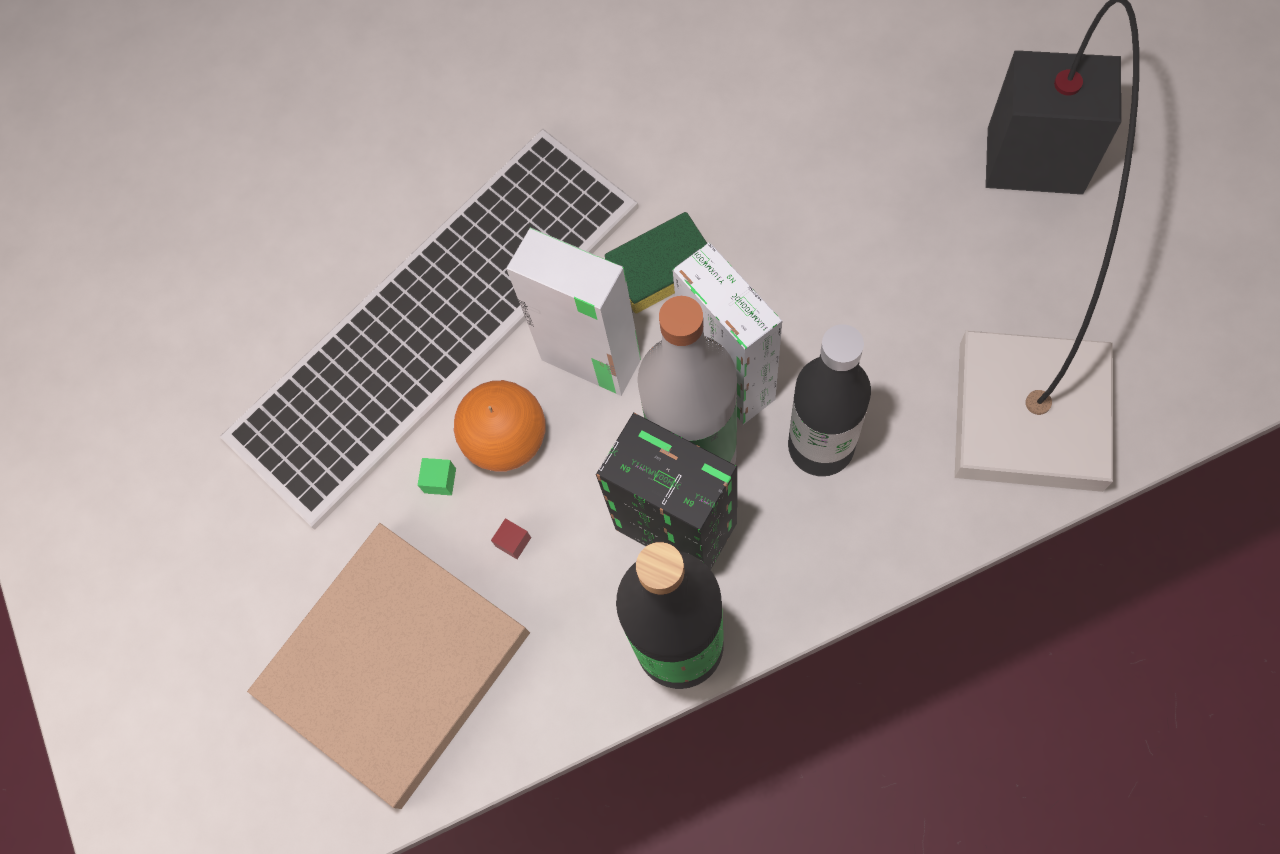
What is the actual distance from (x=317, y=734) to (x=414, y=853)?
65.5cm

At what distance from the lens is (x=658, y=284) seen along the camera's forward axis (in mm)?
1135

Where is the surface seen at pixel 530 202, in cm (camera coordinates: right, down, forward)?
(-10.6, -21.8, 118.7)

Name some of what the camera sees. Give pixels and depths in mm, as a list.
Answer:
- bottle [830,404]: 943 mm

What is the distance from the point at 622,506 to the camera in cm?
98.2

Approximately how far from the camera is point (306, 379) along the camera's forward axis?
1141 mm

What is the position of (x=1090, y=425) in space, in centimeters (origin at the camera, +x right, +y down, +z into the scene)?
(38.9, -0.1, 105.4)

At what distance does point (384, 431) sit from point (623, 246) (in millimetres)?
281

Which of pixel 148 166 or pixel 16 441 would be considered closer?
pixel 16 441

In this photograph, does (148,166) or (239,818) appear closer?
(239,818)

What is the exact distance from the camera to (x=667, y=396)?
90.2 centimetres

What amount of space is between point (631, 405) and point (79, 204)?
2.006ft

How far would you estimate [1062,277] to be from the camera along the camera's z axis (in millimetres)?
1139

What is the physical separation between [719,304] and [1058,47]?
52.5 centimetres

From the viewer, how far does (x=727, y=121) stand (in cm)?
122.1

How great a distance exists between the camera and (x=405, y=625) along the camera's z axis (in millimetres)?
1046

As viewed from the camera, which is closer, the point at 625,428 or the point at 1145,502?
the point at 625,428

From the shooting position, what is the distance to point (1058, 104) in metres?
1.056
